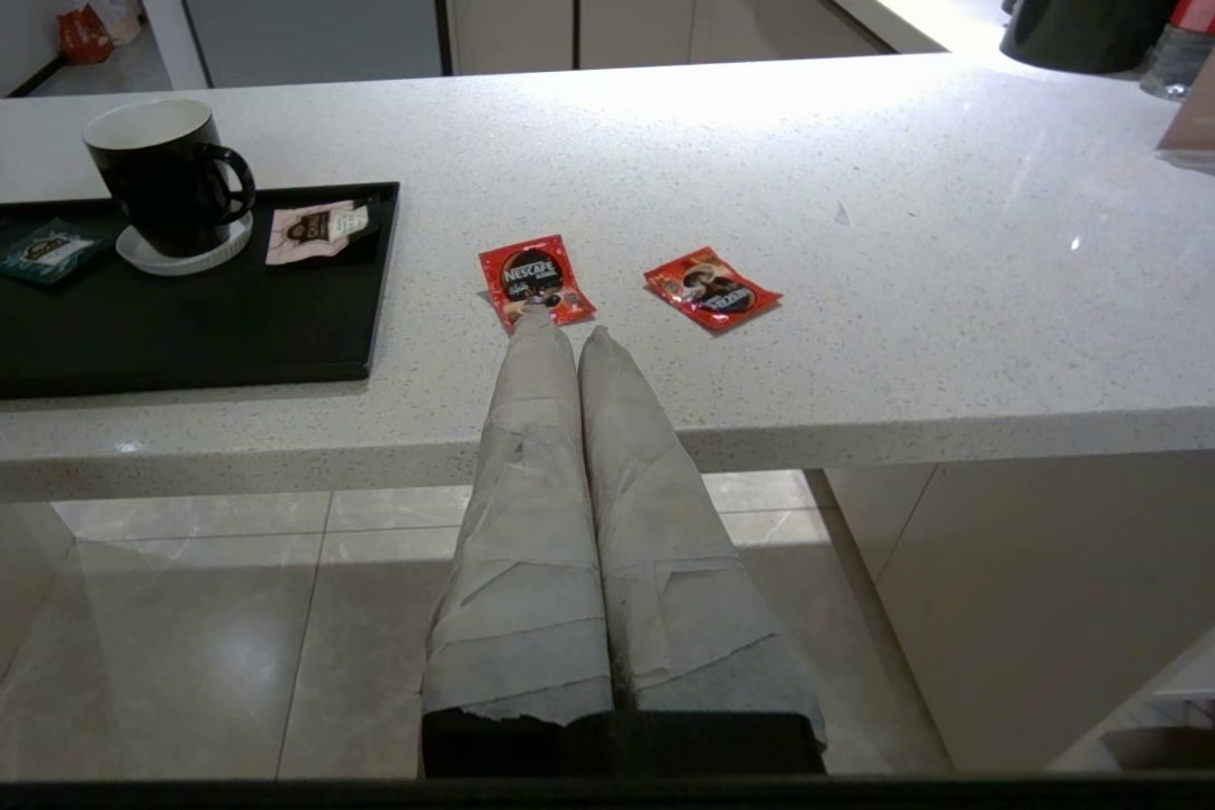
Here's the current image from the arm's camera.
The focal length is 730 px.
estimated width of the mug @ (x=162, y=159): 86 millimeters
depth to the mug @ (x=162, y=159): 503 millimeters
